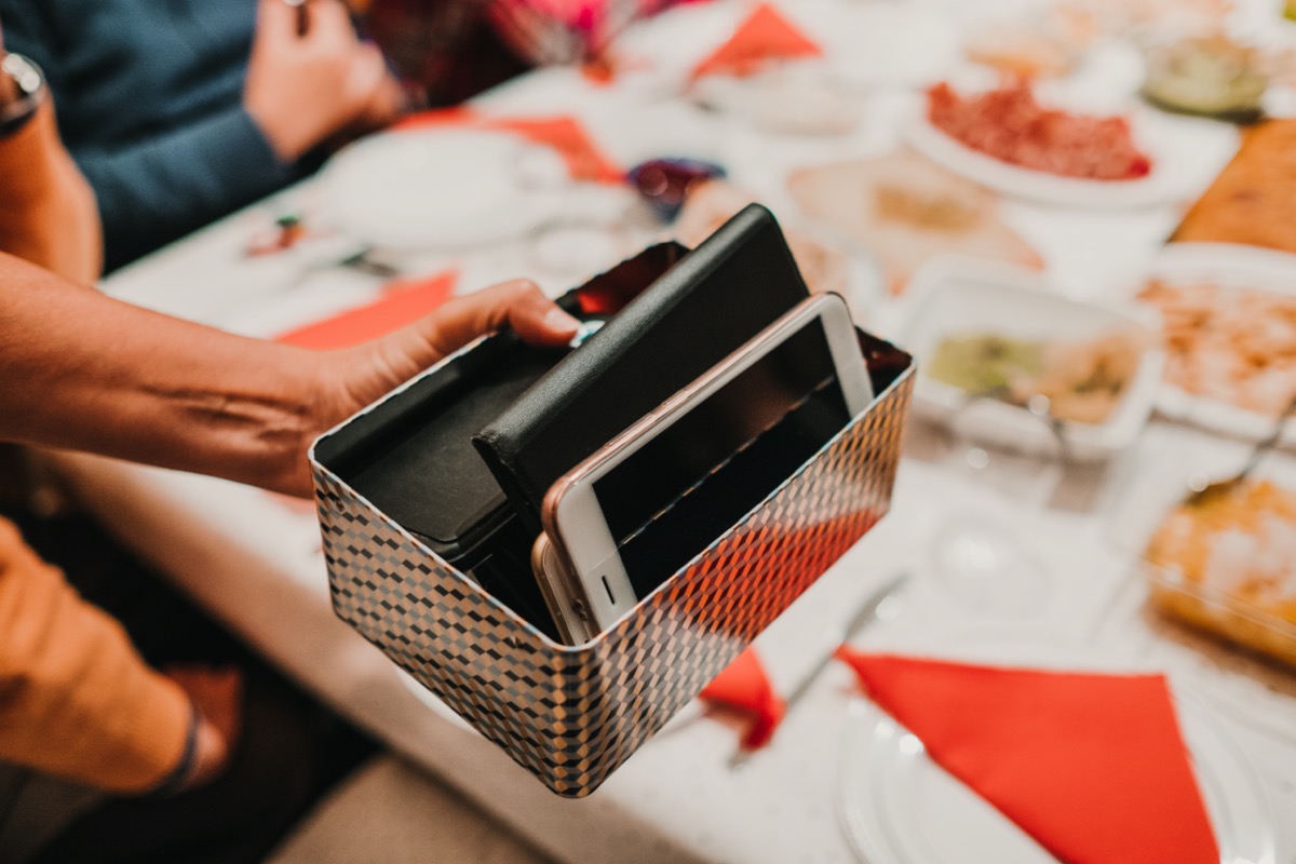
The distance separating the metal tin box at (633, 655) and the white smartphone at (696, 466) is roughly 0.068 metres.
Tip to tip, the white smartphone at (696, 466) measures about 0.135 metres.
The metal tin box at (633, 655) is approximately 0.168 metres in width.
